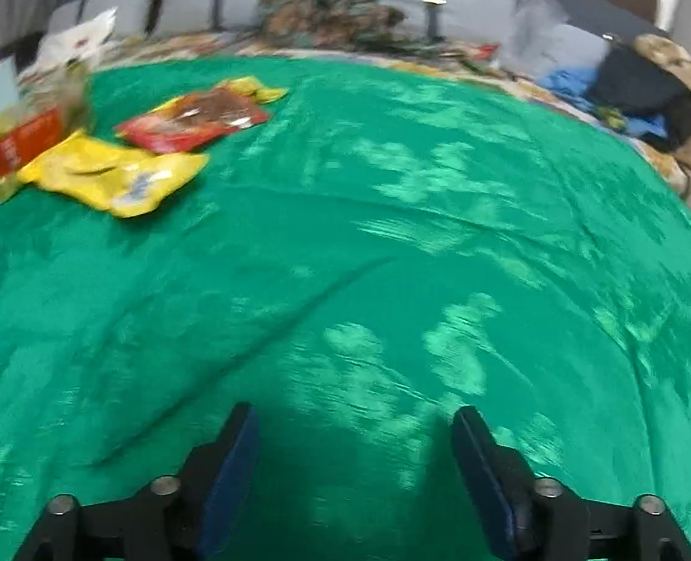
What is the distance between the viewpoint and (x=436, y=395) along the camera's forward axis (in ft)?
0.445

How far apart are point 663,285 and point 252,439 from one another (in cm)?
28.1

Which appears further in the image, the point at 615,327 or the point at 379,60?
the point at 379,60

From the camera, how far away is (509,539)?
5.8cm

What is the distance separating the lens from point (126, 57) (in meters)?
0.848

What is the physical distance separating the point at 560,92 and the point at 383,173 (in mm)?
1025

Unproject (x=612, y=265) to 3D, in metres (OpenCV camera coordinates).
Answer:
(0.178, -0.014, 0.208)

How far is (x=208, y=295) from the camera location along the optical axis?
0.523 ft

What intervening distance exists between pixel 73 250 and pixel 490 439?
220 millimetres

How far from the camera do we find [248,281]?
6.58 inches

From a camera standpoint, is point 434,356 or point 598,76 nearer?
point 434,356

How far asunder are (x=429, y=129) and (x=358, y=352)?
24.5cm

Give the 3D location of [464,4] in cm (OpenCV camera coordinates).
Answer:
(36.6, -88.3, 91.8)

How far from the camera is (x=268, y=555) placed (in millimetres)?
91

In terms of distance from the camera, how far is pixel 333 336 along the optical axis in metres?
0.150

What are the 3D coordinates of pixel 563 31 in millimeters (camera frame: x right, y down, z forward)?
(680, -816, 864)

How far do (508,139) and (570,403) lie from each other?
0.917 feet

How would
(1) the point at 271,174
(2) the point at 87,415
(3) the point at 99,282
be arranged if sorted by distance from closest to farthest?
(2) the point at 87,415
(3) the point at 99,282
(1) the point at 271,174

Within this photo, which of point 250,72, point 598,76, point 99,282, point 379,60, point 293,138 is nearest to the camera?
point 99,282

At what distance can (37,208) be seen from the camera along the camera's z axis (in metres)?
0.202

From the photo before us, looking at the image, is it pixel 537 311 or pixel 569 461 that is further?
pixel 537 311

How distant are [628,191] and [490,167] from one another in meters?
0.181

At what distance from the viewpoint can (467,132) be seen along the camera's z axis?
323 millimetres
